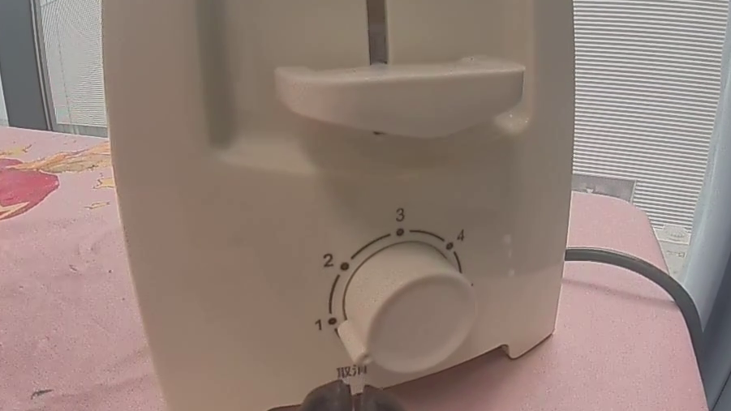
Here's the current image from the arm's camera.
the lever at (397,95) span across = 1.2 centimeters.
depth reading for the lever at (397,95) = 7.1 centimeters.
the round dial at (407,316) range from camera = 9.0 centimeters.
